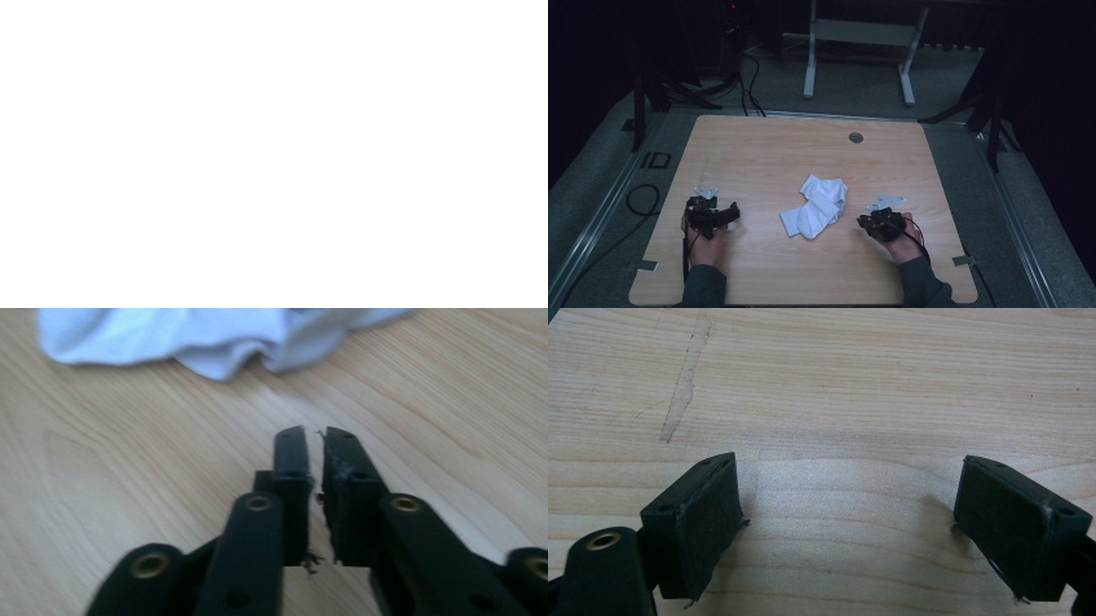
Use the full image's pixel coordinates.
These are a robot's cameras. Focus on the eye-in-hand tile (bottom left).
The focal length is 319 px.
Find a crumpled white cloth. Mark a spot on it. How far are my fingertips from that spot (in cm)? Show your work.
Where the fingertips would meet: pixel (306, 459), depth ≈ 11.2 cm
Crumpled white cloth: pixel (221, 316), depth ≈ 15.1 cm
Ahead = object depth - fingertip depth = 15.1 - 11.2 = 3.9 cm
Right of the fingertips ≈ -3.7 cm
Down from the fingertips ≈ -6.6 cm
Straight-line distance = √(ahead² + right² + down²) = √(3.9² + (-3.7)² + (-6.6)²) = 8.5 cm
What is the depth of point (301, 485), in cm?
7.7
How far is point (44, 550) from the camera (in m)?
0.124
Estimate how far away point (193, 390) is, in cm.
15.4
